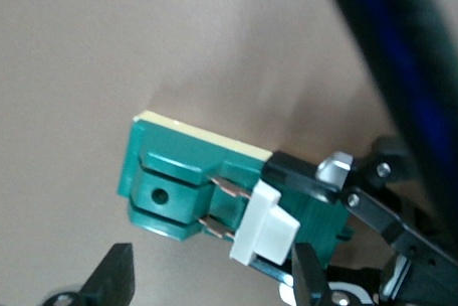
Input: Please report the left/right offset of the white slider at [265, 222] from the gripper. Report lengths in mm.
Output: 24 mm right
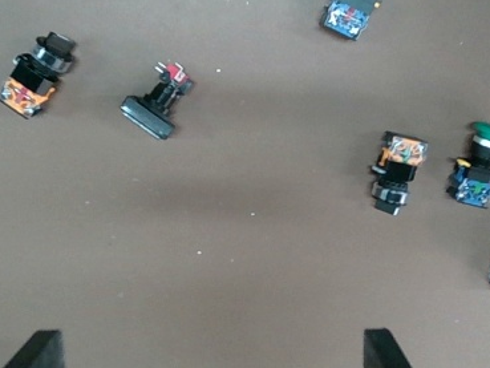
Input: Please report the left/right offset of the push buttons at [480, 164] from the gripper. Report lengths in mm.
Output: 237 mm right
